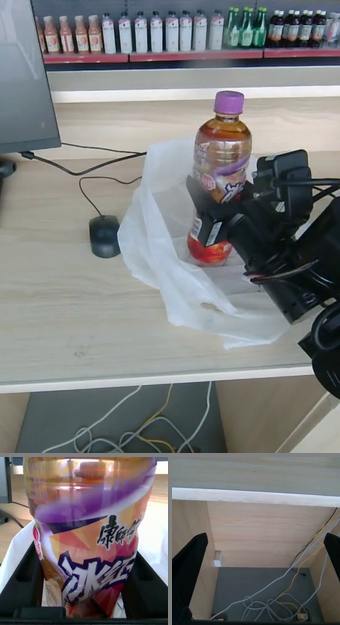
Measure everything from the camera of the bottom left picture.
> What's the range from the camera to the point at (161, 509)? [millimeters] Return JSON.
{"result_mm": 405}
> Distance of the bottle at (106, 564) from the lens? [millimeters] Return JSON.
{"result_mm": 70}
> What depth would a depth sensor at the camera report for the point at (134, 591)? [millimeters] Return JSON.
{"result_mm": 80}
> Between the point at (158, 530) and the point at (120, 583), what's closest to the camera? Return JSON.
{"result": "point at (120, 583)"}
> Looking at this photo, what's the depth of the point at (51, 584)? [millimeters] Return JSON.
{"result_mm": 88}
> What's the camera's distance to the point at (131, 592)? [millimeters] Return JSON.
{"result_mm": 84}
